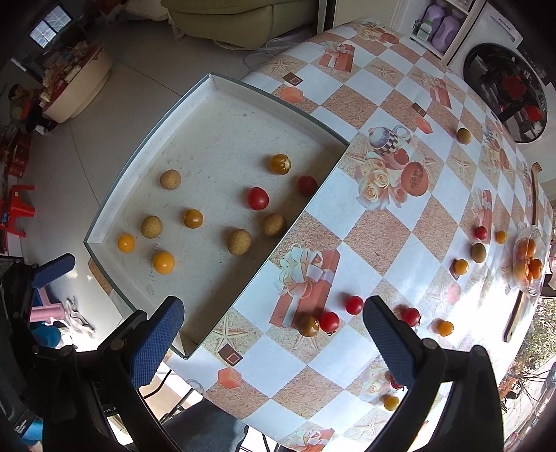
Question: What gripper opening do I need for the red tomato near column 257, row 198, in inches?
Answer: Roughly 0.9 in

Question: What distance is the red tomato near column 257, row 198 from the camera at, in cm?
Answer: Roughly 21.3 cm

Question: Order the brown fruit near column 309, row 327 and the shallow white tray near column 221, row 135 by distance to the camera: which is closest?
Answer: The brown fruit

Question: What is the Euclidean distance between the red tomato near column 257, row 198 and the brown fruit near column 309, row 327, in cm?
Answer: Roughly 14.1 cm

